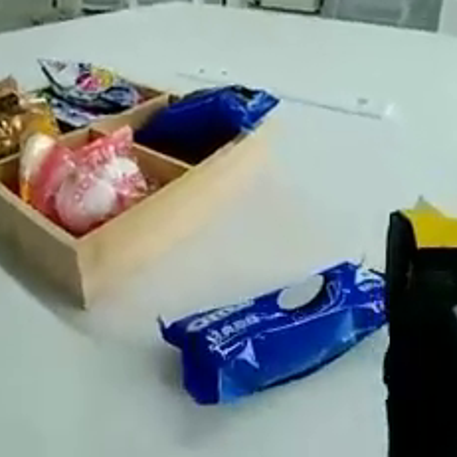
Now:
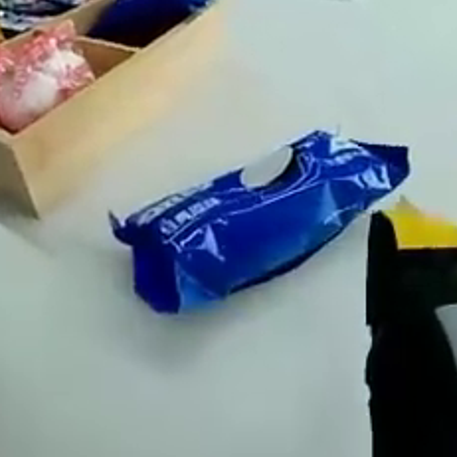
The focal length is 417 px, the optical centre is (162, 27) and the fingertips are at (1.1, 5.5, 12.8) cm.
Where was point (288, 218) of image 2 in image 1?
[315, 336]
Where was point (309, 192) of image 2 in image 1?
[334, 316]
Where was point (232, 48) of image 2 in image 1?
[274, 165]
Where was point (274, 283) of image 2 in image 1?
[298, 382]
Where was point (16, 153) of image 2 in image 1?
[78, 255]
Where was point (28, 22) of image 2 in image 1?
[83, 118]
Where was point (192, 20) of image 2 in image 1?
[241, 140]
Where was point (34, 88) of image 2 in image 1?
[94, 193]
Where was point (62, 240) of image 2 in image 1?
[108, 333]
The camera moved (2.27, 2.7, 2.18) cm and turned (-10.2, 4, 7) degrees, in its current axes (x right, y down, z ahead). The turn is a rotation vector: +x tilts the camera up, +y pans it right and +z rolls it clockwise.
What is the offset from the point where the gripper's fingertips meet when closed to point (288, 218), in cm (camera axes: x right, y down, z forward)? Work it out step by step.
Match in image 1: (315, 336)
Lens distortion: too large to triangulate
Depth by eye ~ 12.9 cm
Right of the camera ~ 4.4 cm
Down from the camera ~ 6.6 cm
Offset = (right, down, depth) - fingertips = (4.4, 6.6, 12.9) - (1.1, 5.5, 12.8) = (3.3, 1.1, 0.1) cm
Between the fingers? maybe
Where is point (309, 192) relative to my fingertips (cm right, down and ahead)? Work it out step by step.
Match in image 1: (334, 316)
Lens distortion: too large to triangulate
Depth by eye ~ 13.5 cm
Right of the camera ~ 5.3 cm
Down from the camera ~ 6.0 cm
Offset = (right, down, depth) - fingertips = (5.3, 6.0, 13.5) - (1.1, 5.5, 12.8) = (4.2, 0.5, 0.7) cm
Between the fingers? maybe
